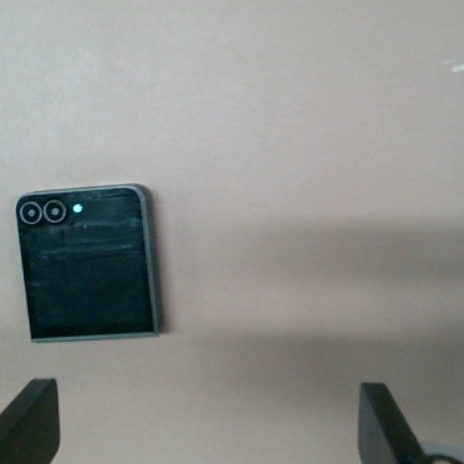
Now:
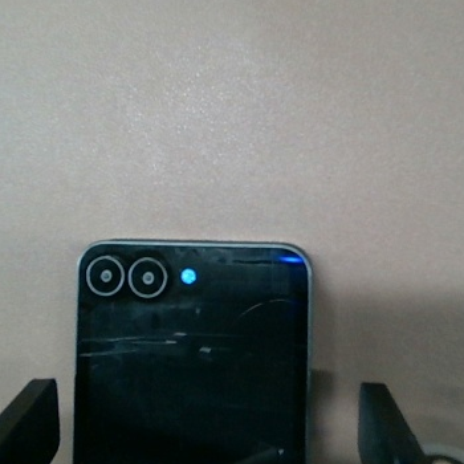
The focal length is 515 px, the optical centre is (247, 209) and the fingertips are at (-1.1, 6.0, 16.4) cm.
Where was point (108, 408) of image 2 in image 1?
[43, 285]
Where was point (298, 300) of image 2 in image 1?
[137, 215]
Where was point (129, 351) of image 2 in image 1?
[50, 253]
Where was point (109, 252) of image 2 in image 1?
[31, 199]
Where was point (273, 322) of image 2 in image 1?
[126, 228]
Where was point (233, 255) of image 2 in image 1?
[101, 193]
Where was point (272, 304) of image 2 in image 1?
[124, 218]
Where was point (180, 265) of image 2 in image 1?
[72, 202]
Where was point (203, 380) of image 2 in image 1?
[93, 264]
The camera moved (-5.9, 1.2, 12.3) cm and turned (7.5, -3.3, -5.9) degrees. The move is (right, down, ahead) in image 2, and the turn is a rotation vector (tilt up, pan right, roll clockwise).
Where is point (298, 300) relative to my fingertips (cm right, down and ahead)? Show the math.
Match in image 1: (137, 215)
Lens distortion: small
Corrected for the turn = (137, 215) rotated by (-7.5, 3.3, 5.9) degrees = (163, 273)
Disparity in x = 163 - 298 = -135 px
Pixels from centre = 163 - 247 = -84 px
Depth = (focal length × move right - pixels from centre × move ahead) / disparity = (515 × (-5.9) - (-84) × 12.3) / (-135) = (-3038.5 - (-1033.2)) / (-135) = -2005.3 / (-135) = 14.9 cm
Right of the camera = (x - centre x) × depth / focal length = (298 - 247) × 14.9 / 515 = 1.5 cm
Down from the camera = (y - centre y) × depth / focal length = (300 - 209) × 14.9 / 515 = 2.6 cm
From the fingertips = (right, down, depth) - fingertips = (1.5, 2.6, 14.9) - (-1.1, 6.0, 16.4) = (2.6, -3.4, -1.5) cm
Is that point where the fingertips would close? no
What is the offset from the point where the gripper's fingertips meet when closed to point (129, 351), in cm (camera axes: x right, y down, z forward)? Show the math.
Match in image 1: (50, 253)
Lens distortion: small
Corrected for the turn = (50, 253) rotated by (-7.5, 3.3, 5.9) degrees = (73, 301)
Disparity in x = 73 - 129 = -56 px
Pixels from centre = 73 - 247 = -174 px
Depth = (focal length × move right - pixels from centre × move ahead) / disparity = (515 × (-5.9) - (-174) × 12.3) / (-56) = (-3038.5 - (-2140.2)) / (-56) = -898.3 / (-56) = 16.0 cm
Right of the camera = (x - centre x) × depth / focal length = (129 - 247) × 16.0 / 515 = -3.7 cm
Down from the camera = (y - centre y) × depth / focal length = (351 - 209) × 16.0 / 515 = 4.4 cm
From the fingertips = (right, down, depth) - fingertips = (-3.7, 4.4, 16.0) - (-1.1, 6.0, 16.4) = (-2.6, -1.6, -0.4) cm
Is that point where the fingertips would close? maybe
